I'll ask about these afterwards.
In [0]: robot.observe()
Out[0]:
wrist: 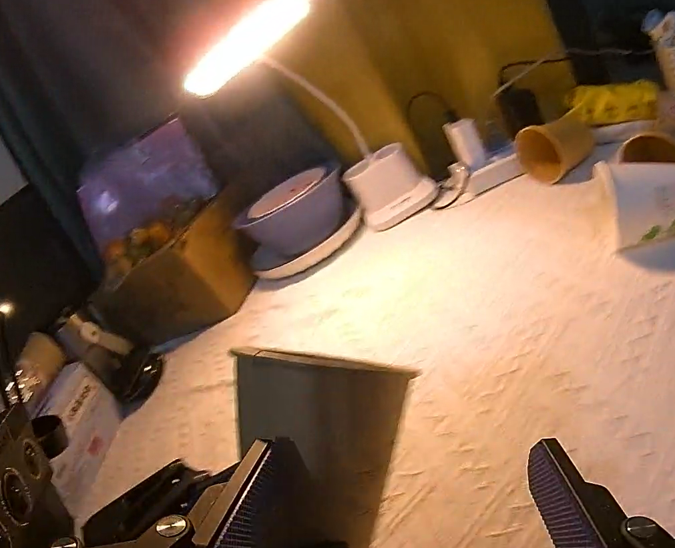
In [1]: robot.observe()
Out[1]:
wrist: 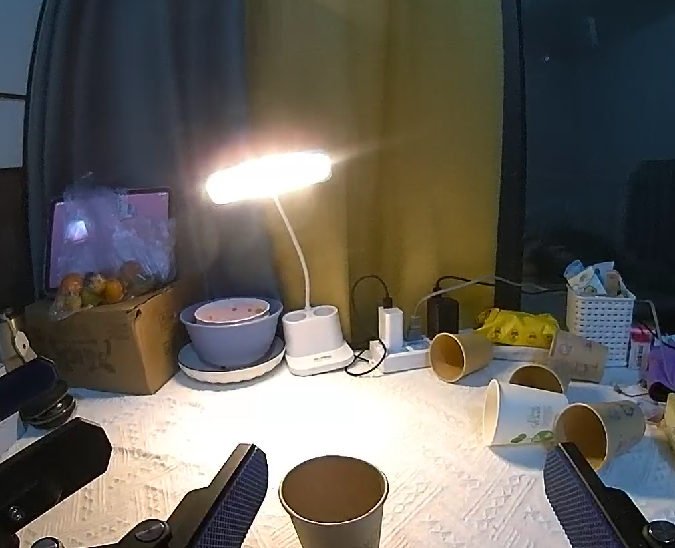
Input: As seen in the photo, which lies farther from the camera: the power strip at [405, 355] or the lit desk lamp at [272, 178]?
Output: power strip
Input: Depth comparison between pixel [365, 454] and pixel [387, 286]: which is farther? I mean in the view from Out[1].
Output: pixel [387, 286]
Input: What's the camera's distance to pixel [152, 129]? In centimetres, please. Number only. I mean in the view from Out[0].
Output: 61.8
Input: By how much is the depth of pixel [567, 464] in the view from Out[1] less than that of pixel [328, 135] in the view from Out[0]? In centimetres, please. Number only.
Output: 48.4
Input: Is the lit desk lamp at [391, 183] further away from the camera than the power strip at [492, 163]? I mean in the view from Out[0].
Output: yes
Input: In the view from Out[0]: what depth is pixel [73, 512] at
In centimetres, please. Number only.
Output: 37.6
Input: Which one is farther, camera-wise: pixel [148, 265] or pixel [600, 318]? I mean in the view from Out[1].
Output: pixel [148, 265]
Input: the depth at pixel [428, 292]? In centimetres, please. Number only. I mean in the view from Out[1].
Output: 64.1
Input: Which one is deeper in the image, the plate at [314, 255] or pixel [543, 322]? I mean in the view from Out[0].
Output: plate at [314, 255]
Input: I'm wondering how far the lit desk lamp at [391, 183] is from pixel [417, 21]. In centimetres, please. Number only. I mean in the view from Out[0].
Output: 22.9
